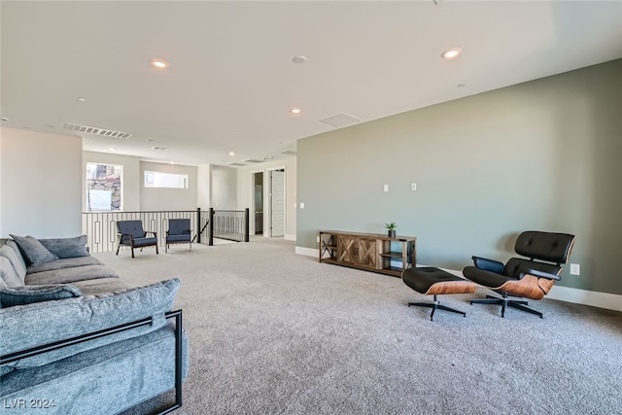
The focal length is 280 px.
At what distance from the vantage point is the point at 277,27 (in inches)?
93.1

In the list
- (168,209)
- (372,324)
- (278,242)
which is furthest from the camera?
(168,209)

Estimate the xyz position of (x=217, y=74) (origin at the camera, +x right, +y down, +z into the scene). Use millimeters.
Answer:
(-1085, -1541, 3189)

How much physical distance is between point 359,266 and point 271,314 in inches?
89.9

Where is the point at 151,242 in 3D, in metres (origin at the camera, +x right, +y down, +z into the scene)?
(-3.55, 0.78, 6.12)

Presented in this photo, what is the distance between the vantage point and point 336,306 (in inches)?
120

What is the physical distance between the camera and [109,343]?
129 cm

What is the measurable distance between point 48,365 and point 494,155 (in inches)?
182

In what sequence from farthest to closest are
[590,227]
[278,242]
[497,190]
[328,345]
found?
[278,242] → [497,190] → [590,227] → [328,345]

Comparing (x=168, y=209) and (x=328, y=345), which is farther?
(x=168, y=209)

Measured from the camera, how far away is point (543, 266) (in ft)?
9.78

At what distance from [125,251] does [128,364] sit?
6.91m

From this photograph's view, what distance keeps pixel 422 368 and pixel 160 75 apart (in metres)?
3.87

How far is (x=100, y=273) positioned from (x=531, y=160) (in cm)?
522

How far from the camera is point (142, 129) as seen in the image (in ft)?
17.9

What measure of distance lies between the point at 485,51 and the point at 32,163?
7.89 m

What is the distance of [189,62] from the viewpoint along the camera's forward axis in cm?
293

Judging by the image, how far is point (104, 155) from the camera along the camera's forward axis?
7953mm

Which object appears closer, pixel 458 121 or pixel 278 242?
pixel 458 121

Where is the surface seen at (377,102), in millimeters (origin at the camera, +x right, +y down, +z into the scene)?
(995, -1569, 4121)

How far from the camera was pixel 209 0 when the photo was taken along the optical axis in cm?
204

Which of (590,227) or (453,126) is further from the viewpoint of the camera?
(453,126)

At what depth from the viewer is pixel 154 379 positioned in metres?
1.38
